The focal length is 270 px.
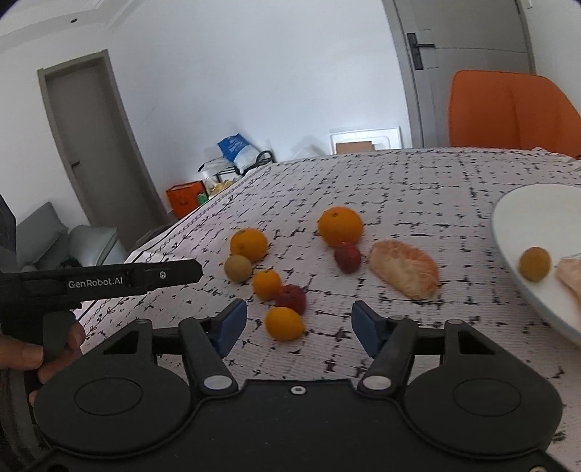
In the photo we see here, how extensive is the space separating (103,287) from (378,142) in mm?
1705

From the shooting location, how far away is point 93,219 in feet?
6.362

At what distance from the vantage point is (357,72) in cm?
139.2

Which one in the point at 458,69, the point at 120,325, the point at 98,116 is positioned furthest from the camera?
the point at 98,116

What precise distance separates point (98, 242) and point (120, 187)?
1.202 metres

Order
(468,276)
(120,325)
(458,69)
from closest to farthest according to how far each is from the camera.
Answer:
(468,276)
(120,325)
(458,69)

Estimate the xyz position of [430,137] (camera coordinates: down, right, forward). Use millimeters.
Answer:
(-624, 799, 1427)

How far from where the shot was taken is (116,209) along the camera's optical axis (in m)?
2.154

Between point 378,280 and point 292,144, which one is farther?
point 292,144

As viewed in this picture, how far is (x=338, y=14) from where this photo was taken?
1.196m

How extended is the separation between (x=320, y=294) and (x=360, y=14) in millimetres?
1695

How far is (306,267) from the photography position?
0.249 meters

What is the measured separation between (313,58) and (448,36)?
0.860 meters

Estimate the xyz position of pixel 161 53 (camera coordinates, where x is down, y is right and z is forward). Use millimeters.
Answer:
(-1630, -1201, 1728)

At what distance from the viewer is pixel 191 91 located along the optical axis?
74.05 inches

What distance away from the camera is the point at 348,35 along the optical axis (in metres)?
1.267

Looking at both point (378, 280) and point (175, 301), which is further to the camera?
point (175, 301)

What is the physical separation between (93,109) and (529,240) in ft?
9.641

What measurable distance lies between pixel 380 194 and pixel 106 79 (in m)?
2.841

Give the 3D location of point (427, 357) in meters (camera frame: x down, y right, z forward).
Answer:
(0.065, 0.071, 0.128)

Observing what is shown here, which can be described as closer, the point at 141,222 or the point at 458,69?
the point at 458,69

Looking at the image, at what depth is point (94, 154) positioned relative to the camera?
6.185 ft

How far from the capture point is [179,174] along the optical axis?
2.451m
